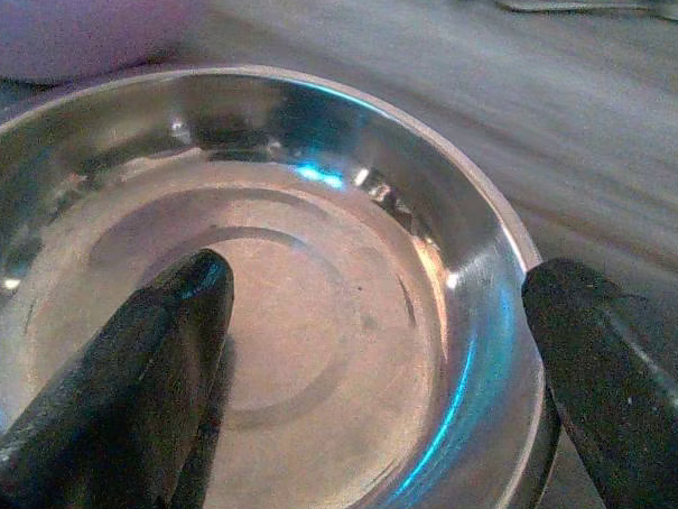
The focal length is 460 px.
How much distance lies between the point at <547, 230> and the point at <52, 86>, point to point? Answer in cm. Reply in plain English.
The 3D distance between the point at <547, 230> and the point at <52, 86> comes to 16.5 cm.
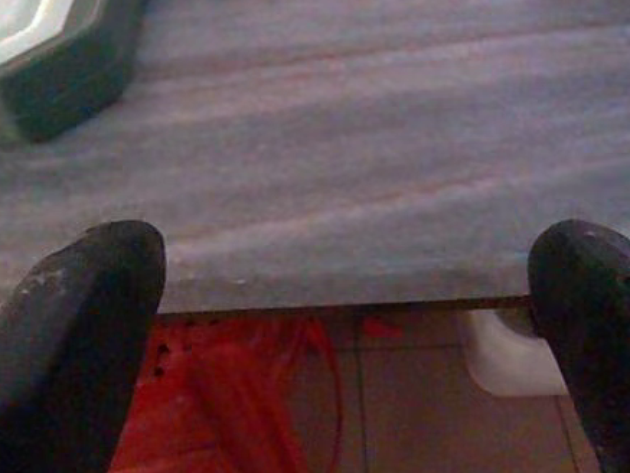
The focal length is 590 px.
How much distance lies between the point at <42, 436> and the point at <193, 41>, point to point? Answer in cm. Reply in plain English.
The 3D distance between the point at <42, 436> and the point at <193, 41> comes to 14.2 cm.
